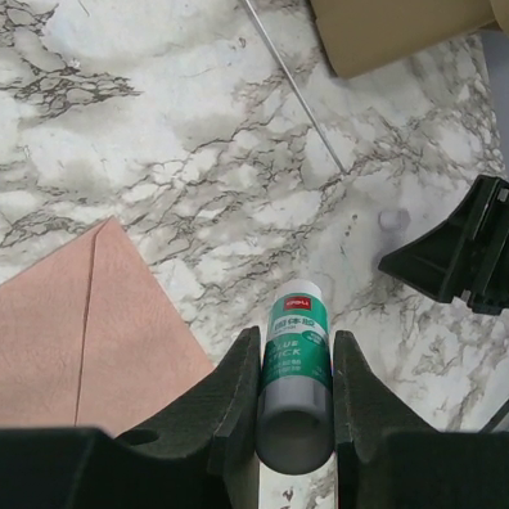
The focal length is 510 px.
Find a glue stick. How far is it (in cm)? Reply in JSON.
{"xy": [292, 359], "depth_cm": 11.7}
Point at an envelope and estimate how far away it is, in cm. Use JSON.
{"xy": [81, 342], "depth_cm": 26.1}
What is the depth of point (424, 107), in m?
0.56
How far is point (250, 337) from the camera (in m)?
0.14
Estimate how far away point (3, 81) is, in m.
0.24
